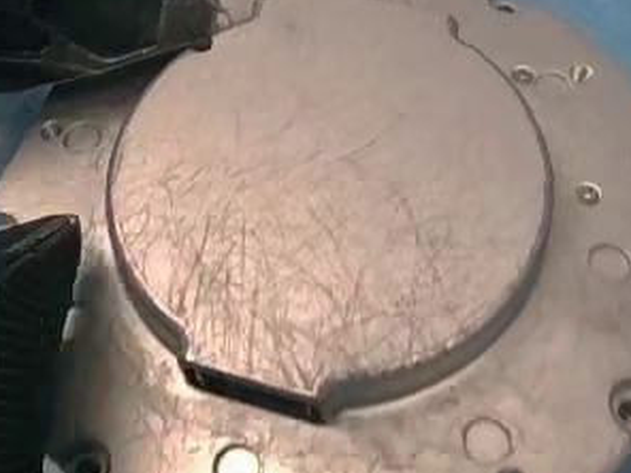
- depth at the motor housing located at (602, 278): 4 inches.
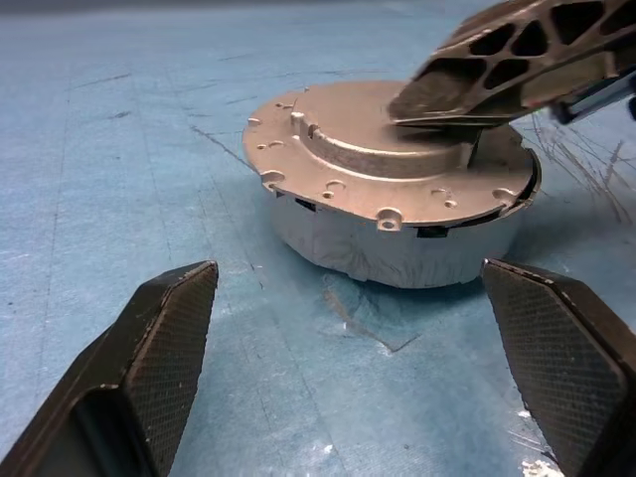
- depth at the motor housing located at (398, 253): 4 inches.
